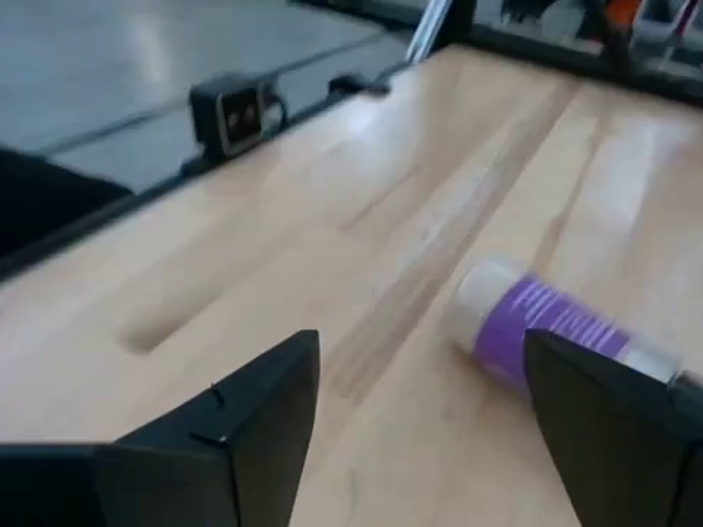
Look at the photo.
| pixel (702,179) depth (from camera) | 43.0 cm |
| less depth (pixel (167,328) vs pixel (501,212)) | Pixel (167,328) |
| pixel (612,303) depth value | 28.0 cm |
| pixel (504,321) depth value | 20.1 cm |
